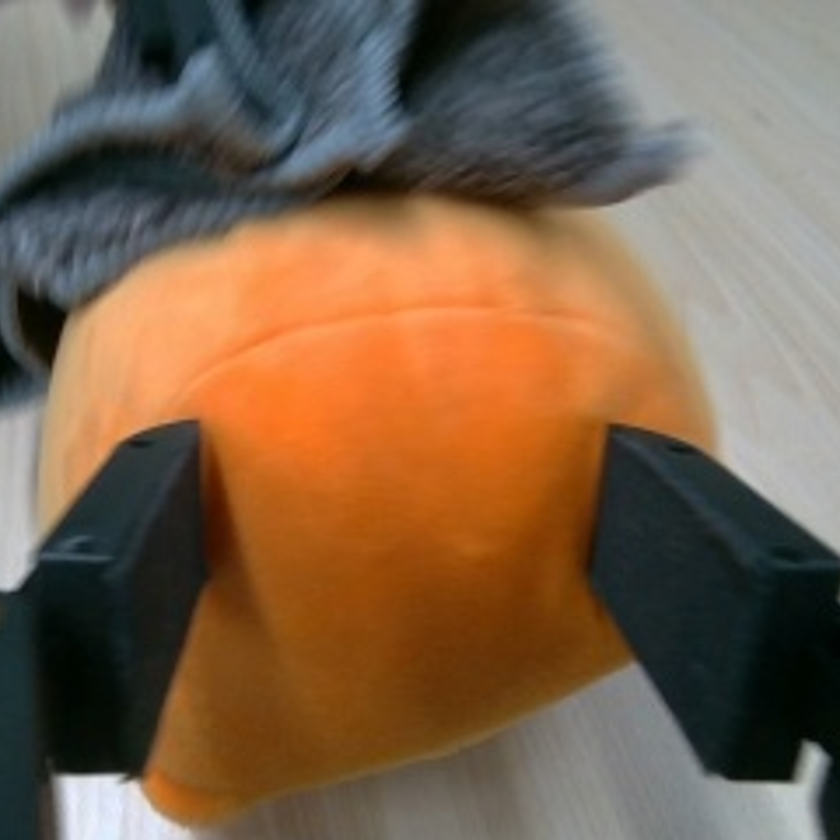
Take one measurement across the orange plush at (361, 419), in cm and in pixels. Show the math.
True size ≈ 7.3 cm
Edge pixels: (292, 211), (468, 739)
Size in pixels = √((468 − 292)² + (739 − 211)²) = 557 px
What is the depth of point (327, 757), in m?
0.098
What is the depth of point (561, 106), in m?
0.096
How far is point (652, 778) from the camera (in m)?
0.158
